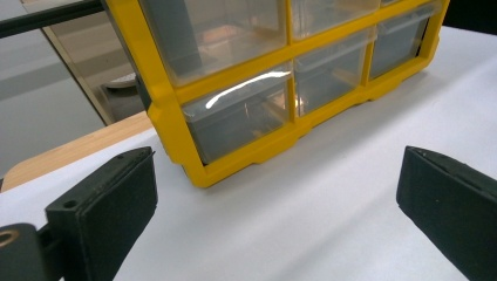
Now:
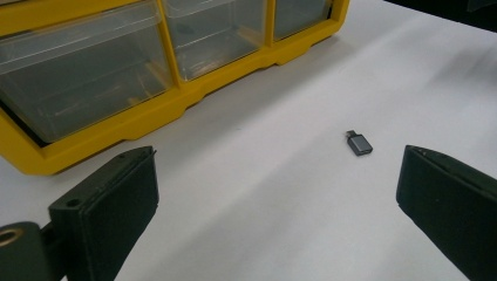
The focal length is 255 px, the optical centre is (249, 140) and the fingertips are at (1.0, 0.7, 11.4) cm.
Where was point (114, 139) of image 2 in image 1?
[247, 163]
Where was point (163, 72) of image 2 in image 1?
[284, 110]
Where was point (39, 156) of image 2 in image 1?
[204, 173]
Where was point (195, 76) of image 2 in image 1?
[305, 113]
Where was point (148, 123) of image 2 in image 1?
[270, 151]
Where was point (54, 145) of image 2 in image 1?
[211, 166]
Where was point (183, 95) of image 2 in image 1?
[298, 128]
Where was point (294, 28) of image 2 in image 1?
[385, 67]
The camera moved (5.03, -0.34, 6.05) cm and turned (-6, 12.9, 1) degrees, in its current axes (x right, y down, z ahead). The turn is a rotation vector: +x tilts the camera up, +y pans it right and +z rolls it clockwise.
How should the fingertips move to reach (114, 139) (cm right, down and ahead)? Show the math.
In image 1: (247, 163)
Lens distortion: small
With the camera's turn undone = (247, 163) rotated by (6, -12.9, -1) degrees = (189, 137)
Parallax in x = 189 - 114 = 75 px
Pixels from centre = 189 - 249 = -60 px
Depth = (focal length × move right - pixels from centre × move ahead) / parallax = (255 × 5.03 - (-60) × 6.05) / 75 = (1282.65 - (-363)) / 75 = 1645.65 / 75 = 21.9 cm
Right of the camera = (x - centre x) × depth / focal length = (114 - 249) × 21.9 / 255 = -11.6 cm
Down from the camera = (y - centre y) × depth / focal length = (139 - 140) × 21.9 / 255 = -0.1 cm
Offset = (right, down, depth) - fingertips = (-11.6, -0.1, 21.9) - (1.0, 0.7, 11.4) = (-12.6, -0.8, 10.5) cm
Would closing now pinch that exact spot? no
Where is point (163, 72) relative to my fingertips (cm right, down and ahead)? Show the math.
In image 1: (284, 110)
Lens distortion: small
With the camera's turn undone = (284, 110) rotated by (6, -12.9, -1) degrees = (226, 82)
Parallax in x = 226 - 163 = 63 px
Pixels from centre = 226 - 249 = -23 px
Depth = (focal length × move right - pixels from centre × move ahead) / parallax = (255 × 5.03 - (-23) × 6.05) / 63 = (1282.65 - (-139.15)) / 63 = 1421.8 / 63 = 22.6 cm
Right of the camera = (x - centre x) × depth / focal length = (163 - 249) × 22.6 / 255 = -7.6 cm
Down from the camera = (y - centre y) × depth / focal length = (72 - 140) × 22.6 / 255 = -6.0 cm
Offset = (right, down, depth) - fingertips = (-7.6, -6.0, 22.6) - (1.0, 0.7, 11.4) = (-8.6, -6.7, 11.2) cm
Would closing now pinch that exact spot? no
